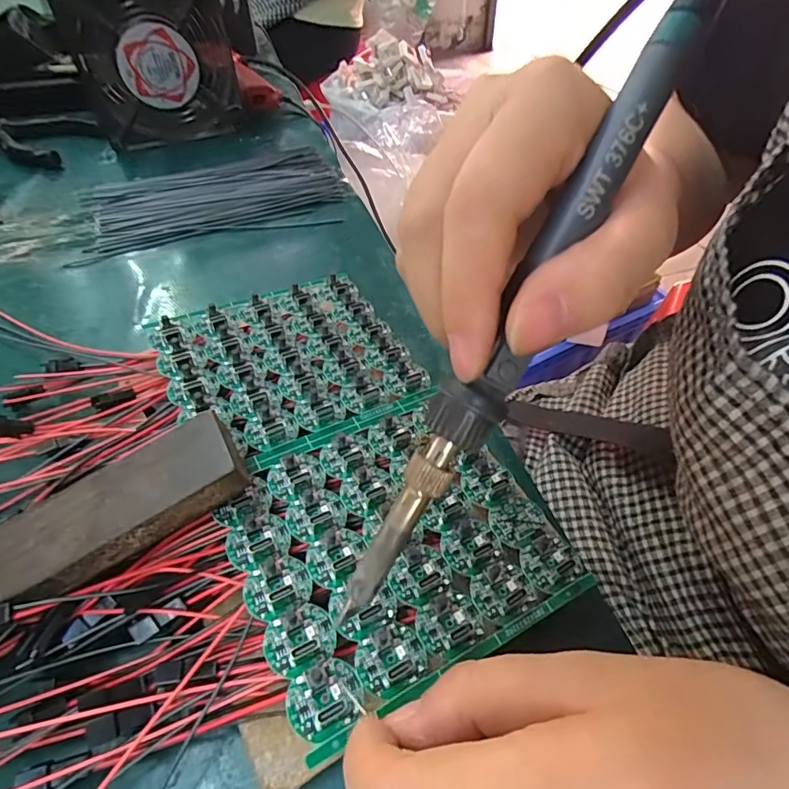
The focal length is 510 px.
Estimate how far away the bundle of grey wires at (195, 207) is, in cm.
38.7
